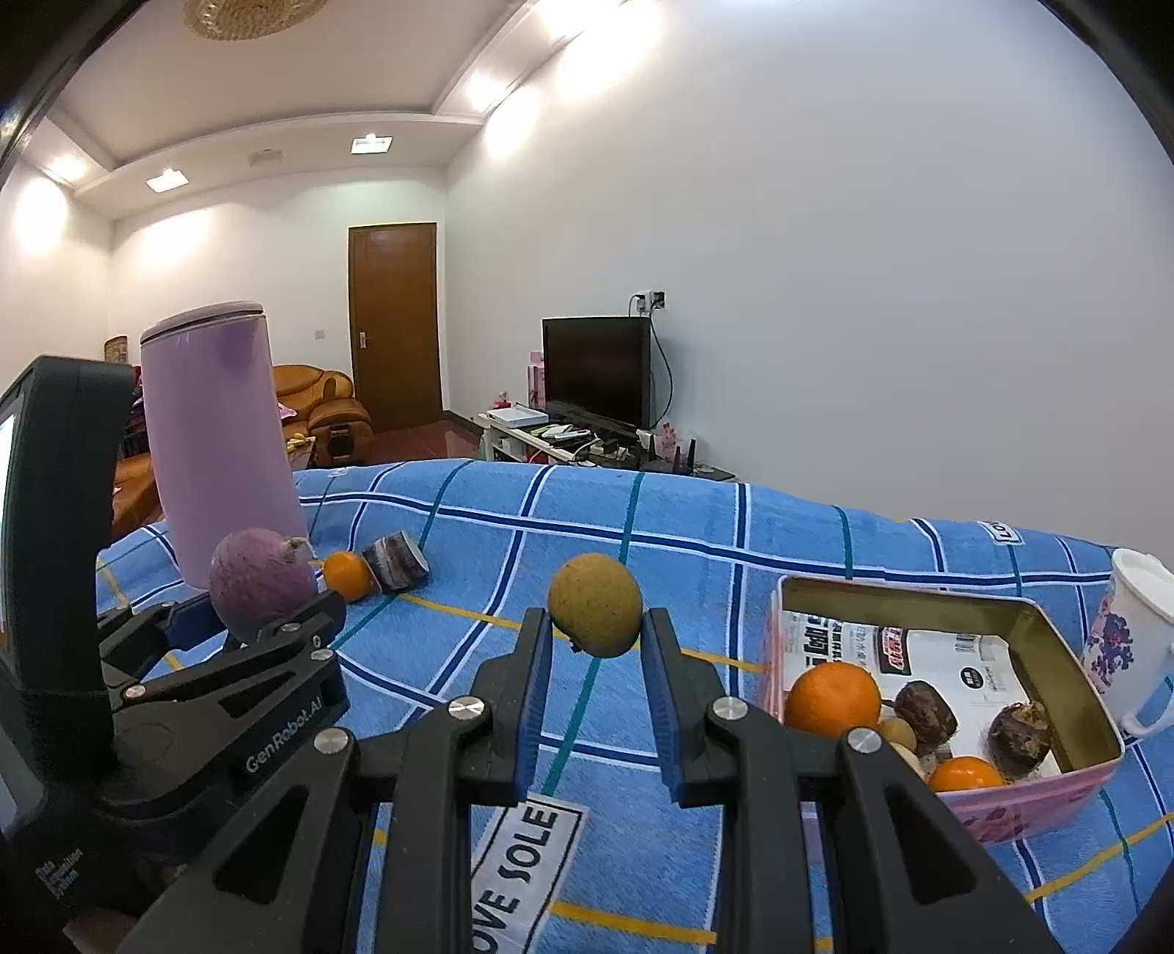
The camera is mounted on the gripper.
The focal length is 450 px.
At what distance from the camera does the small tan round fruit located at (593,601) appear? Tell me briefly. Estimated at 115 millimeters.
Set the gripper width for the small tan round fruit located at (593,601): how wide is it? Tell me briefly. Probably around 28 millimeters.
Estimate the camera's range to the dark brown fruit located at (919,704). Tell me briefly. Its depth is about 156 millimeters.
Measure the small tan round fruit located at (593,601) to the dark brown fruit located at (919,704), straight line. Tell me briefly. Looks like 174 millimeters.
